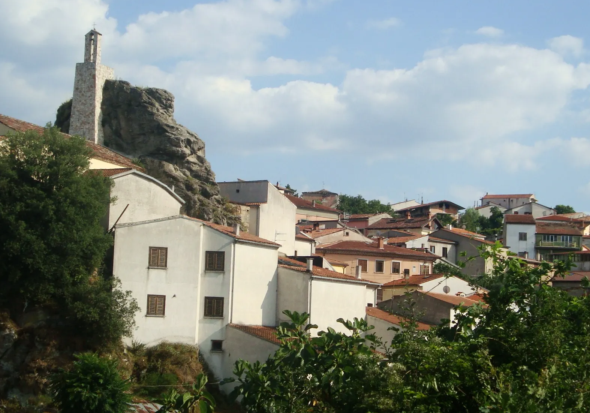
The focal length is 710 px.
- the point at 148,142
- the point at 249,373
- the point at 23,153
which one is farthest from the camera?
the point at 148,142

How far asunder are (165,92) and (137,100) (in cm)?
206

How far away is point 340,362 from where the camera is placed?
1288 centimetres

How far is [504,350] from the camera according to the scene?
1281 centimetres

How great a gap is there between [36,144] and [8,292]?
669 centimetres

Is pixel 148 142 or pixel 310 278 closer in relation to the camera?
pixel 310 278

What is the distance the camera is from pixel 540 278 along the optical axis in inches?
587

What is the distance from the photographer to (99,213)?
31.6 m

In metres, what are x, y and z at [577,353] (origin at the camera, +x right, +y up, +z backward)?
(4.78, -2.48, -12.12)

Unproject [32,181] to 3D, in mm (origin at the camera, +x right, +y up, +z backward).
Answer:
(-11585, 1115, -31066)

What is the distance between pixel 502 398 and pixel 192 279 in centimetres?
2602

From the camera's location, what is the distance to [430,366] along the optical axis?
10868 mm

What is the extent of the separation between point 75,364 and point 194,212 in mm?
19166

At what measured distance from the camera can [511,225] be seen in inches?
2857

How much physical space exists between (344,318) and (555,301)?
2304 cm

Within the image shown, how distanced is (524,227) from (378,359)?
64.3 meters

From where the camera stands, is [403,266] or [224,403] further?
[403,266]

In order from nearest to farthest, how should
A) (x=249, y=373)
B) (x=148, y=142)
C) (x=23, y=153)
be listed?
(x=249, y=373)
(x=23, y=153)
(x=148, y=142)

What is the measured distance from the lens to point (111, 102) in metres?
51.1

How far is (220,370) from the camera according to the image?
111ft

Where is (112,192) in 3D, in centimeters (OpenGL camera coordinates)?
(-893, 69, -3450)

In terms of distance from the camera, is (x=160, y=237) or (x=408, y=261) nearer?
(x=160, y=237)

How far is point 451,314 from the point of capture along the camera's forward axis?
3788cm
